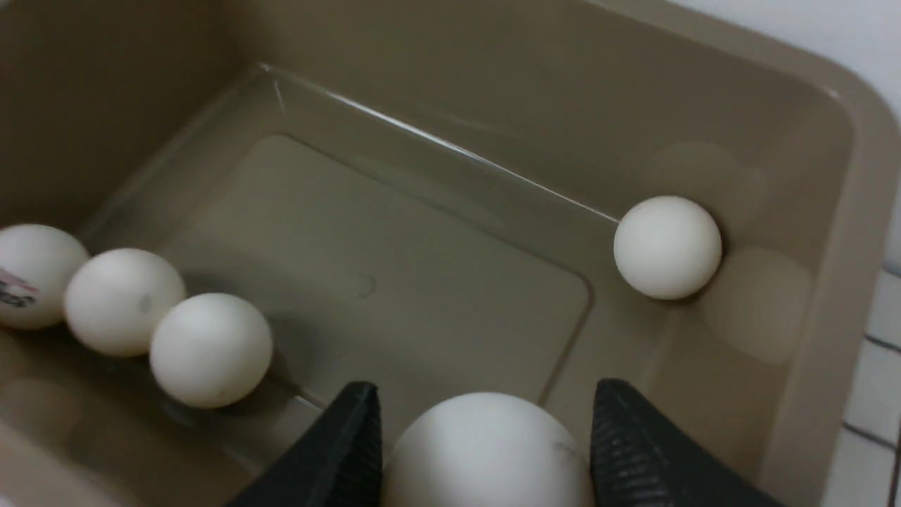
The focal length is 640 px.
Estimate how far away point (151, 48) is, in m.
0.276
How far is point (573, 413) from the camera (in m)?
0.244
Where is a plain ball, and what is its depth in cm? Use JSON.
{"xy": [211, 347], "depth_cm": 22.0}
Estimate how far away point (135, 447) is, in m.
0.194
